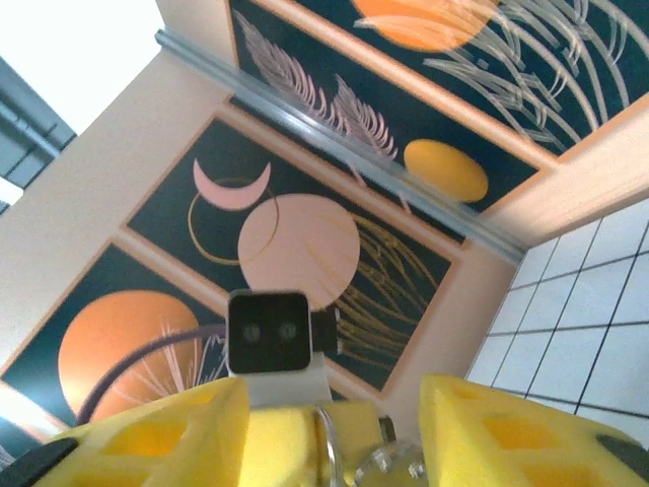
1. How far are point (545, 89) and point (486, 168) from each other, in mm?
207 mm.
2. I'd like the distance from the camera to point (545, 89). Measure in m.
0.512 m.
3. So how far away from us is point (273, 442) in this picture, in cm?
11.3 cm.
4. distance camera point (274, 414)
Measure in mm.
118 mm.
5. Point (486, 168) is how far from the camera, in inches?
27.9 in.
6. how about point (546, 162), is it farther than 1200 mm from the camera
No.
